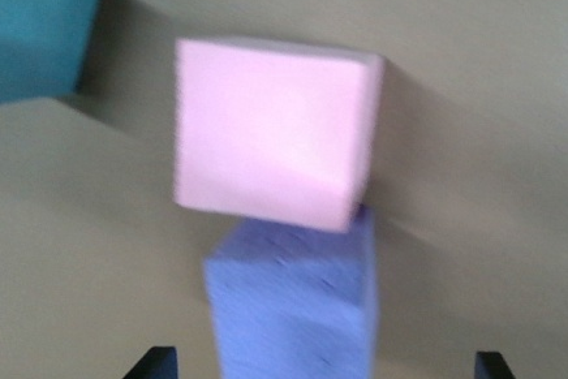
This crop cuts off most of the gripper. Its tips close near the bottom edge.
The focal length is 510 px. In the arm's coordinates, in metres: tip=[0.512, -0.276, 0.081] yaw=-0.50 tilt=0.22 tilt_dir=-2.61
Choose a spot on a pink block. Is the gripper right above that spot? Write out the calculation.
Pink block: at (272, 128)
Where the gripper would land: (338, 333)
Offset right in the image ≈ -0.019 m
Offset up in the image ≈ 0.077 m
Image right, in the arm's axes = (cos(yaw), sin(yaw)) = (cos(-0.50), sin(-0.50)) = (0.878, -0.479)
Image up, in the arm's axes = (-sin(yaw), cos(yaw)) = (0.479, 0.878)
Move = offset right × image right + offset up × image up = -0.019 × (0.878, -0.479) + 0.077 × (0.479, 0.878) = (0.020, 0.077) m
Goal = tip + move = (0.512, -0.276) + (0.020, 0.077) = (0.532, -0.199) m
Distance to move = √(0.020² + 0.077²) = 0.080 m
Lined up (within 0.02 m)? 0.080 ≥ 0.02, so no
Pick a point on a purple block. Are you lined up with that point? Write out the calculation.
Purple block: at (289, 317)
Where the gripper would land: (338, 333)
Offset right in the image ≈ -0.018 m
Offset up in the image ≈ 0.006 m
Image right, in the arm's axes = (cos(yaw), sin(yaw)) = (cos(-0.50), sin(-0.50)) = (0.878, -0.479)
Image up, in the arm's axes = (-sin(yaw), cos(yaw)) = (0.479, 0.878)
Move = offset right × image right + offset up × image up = -0.018 × (0.878, -0.479) + 0.006 × (0.479, 0.878) = (-0.013, 0.014) m
Goal = tip + move = (0.512, -0.276) + (-0.013, 0.014) = (0.499, -0.262) m
Distance to move = √((-0.013)² + 0.014²) = 0.019 m
Lined up (within 0.02 m)? 0.019 < 0.02, so yes
